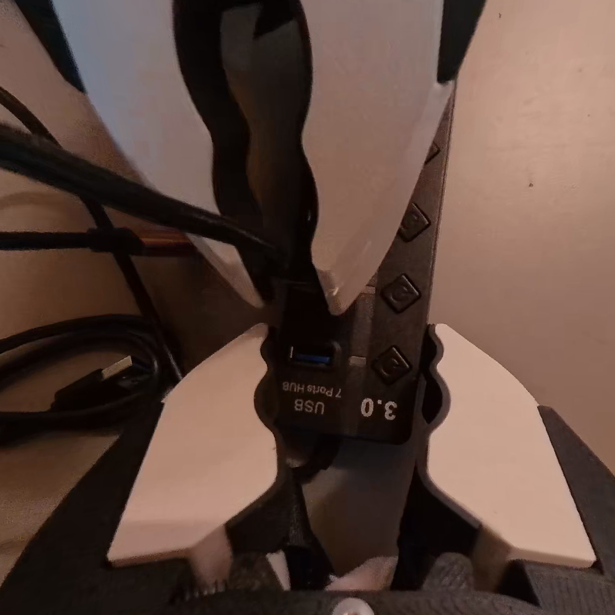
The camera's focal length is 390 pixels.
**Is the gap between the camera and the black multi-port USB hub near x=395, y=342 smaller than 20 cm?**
yes

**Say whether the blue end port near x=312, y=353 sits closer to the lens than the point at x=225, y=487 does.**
no

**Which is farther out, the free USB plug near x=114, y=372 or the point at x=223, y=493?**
free USB plug near x=114, y=372

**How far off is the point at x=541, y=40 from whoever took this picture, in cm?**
14.7

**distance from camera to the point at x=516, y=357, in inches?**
5.3

